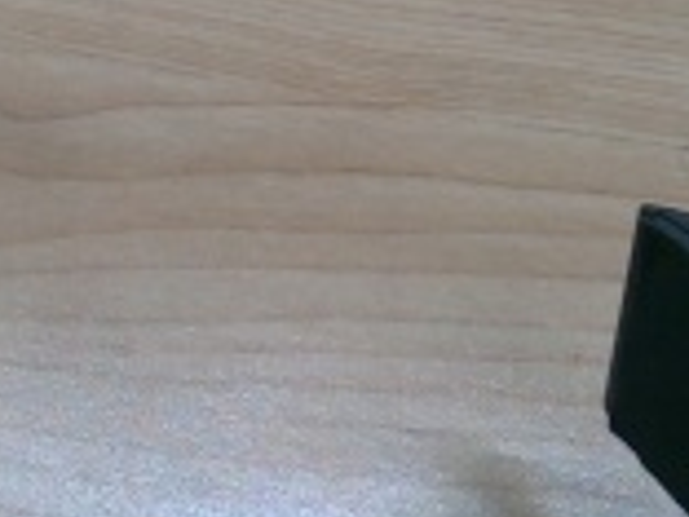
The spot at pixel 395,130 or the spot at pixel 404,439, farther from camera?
spot at pixel 395,130
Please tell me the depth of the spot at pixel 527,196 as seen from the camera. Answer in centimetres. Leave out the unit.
14.9
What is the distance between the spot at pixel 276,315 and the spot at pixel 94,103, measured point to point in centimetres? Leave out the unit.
4.7
